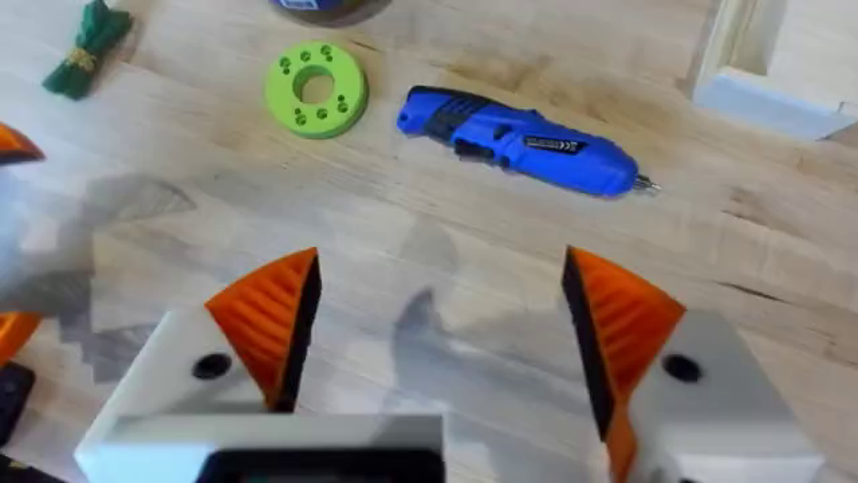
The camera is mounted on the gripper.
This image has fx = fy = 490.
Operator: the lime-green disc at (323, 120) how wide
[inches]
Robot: 3.6
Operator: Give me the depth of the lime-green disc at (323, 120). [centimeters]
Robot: 43.3
